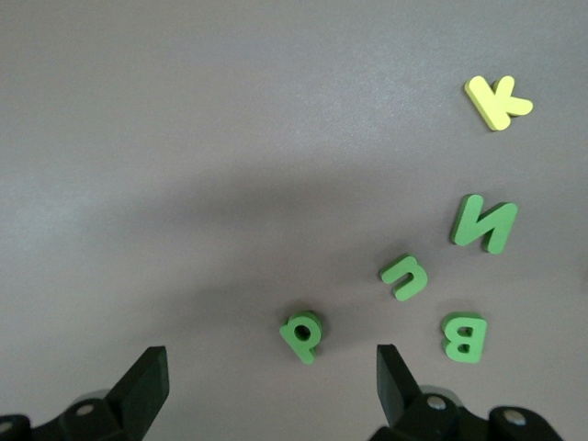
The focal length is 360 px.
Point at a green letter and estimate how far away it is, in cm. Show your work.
Location: (472, 224)
Endpoints: (457, 217), (509, 230)
Span in the image = sqrt((509 - 457)**2 + (230 - 217)**2) = 54 px
Real span ~ 3.2 cm
Distance = focal length * real span / span in the image = 360 * 3.2 / 54 = 21.3 cm
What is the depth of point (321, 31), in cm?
20.1
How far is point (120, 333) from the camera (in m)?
0.253
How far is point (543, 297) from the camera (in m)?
0.222
